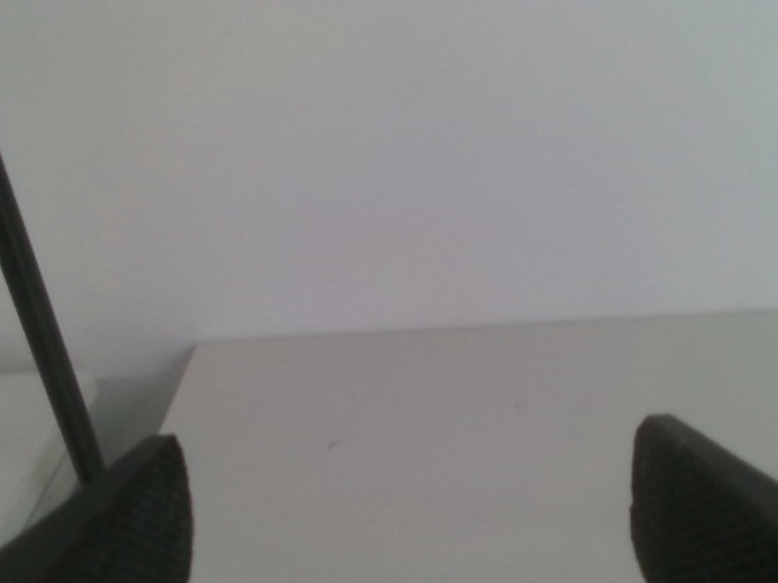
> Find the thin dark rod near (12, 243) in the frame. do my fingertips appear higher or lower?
Lower
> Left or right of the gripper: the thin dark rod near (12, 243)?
Left
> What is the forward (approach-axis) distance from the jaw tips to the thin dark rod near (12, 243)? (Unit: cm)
~29.9 centimetres
